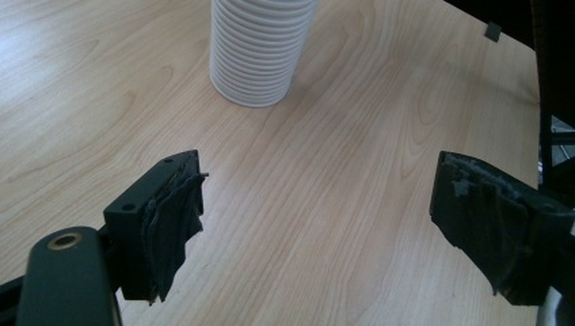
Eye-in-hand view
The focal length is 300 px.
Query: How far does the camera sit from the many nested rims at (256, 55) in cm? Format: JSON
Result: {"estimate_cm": 20.9}
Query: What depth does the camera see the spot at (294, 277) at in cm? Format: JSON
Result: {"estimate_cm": 19.0}
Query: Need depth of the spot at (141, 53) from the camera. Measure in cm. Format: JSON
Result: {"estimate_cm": 25.6}
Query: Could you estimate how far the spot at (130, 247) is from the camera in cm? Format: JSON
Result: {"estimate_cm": 6.0}
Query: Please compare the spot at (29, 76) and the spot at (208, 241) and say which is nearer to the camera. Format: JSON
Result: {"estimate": "spot at (208, 241)"}
